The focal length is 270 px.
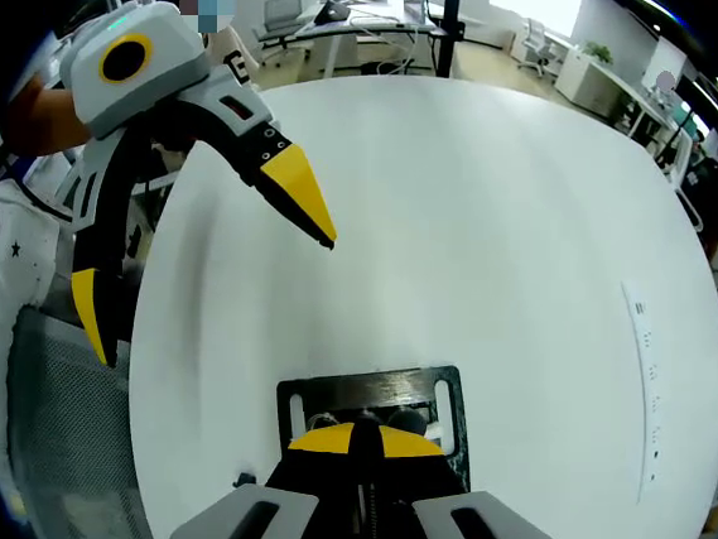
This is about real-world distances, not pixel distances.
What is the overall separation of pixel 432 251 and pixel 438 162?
0.126 m

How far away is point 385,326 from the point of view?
0.680 feet

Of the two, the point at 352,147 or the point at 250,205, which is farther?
the point at 352,147

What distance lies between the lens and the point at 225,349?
0.672ft

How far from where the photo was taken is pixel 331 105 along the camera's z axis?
36.1cm

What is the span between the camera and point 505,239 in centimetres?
23.8

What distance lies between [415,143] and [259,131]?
243 mm

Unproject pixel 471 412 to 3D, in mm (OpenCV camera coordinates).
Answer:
(87, 107, 172)

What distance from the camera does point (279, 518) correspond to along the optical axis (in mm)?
39

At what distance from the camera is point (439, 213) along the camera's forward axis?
0.832 ft

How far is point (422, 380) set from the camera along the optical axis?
5.78 inches

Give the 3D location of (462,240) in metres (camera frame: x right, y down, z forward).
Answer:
(0.097, -0.029, 0.239)

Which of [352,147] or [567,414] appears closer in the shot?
[567,414]

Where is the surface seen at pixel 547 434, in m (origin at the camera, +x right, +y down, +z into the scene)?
(0.162, 0.135, 0.153)

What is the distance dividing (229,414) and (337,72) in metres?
2.572

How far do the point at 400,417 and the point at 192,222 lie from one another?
29.7cm

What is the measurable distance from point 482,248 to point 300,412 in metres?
0.213

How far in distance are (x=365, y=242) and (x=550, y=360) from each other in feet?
0.660

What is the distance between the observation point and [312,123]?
13.35 inches

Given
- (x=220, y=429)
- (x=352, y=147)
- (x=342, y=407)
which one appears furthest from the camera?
(x=352, y=147)

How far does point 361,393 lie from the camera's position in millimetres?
145

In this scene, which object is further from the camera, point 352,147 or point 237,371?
point 352,147

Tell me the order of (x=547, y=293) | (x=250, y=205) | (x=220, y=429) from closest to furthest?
(x=220, y=429) → (x=547, y=293) → (x=250, y=205)
